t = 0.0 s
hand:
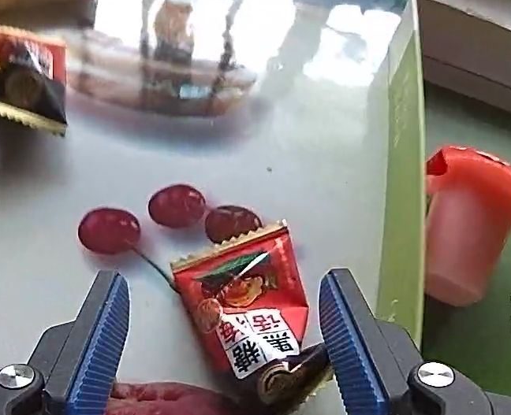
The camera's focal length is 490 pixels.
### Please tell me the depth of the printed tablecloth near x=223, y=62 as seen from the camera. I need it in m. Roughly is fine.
0.21

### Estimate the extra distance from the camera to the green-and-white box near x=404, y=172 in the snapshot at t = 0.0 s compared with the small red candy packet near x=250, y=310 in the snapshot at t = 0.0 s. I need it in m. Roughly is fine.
0.03

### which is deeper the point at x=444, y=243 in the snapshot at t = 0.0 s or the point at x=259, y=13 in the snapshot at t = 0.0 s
point at x=259, y=13 in the snapshot at t = 0.0 s

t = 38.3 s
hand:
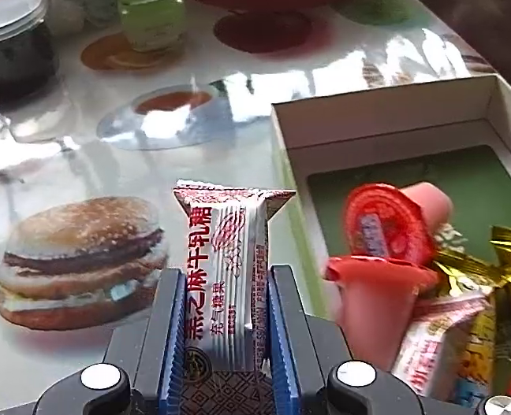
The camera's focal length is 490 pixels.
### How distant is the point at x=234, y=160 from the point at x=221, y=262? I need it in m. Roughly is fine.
0.17

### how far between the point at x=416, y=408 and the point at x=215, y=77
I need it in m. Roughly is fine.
0.30

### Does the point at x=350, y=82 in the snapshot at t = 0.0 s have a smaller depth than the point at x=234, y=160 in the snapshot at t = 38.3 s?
yes

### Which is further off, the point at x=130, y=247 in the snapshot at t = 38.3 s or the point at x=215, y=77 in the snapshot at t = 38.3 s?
point at x=215, y=77 in the snapshot at t = 38.3 s

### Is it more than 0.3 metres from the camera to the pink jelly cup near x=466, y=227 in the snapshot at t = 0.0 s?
no

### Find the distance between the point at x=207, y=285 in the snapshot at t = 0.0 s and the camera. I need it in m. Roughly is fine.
0.15

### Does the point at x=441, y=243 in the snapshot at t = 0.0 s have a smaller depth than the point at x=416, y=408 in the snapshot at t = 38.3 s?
no

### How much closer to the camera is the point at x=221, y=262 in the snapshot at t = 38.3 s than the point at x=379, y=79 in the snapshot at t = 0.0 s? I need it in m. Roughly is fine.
0.11

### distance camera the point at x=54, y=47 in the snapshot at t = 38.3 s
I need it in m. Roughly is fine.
0.39

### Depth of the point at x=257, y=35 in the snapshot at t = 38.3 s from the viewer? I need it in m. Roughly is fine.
0.38

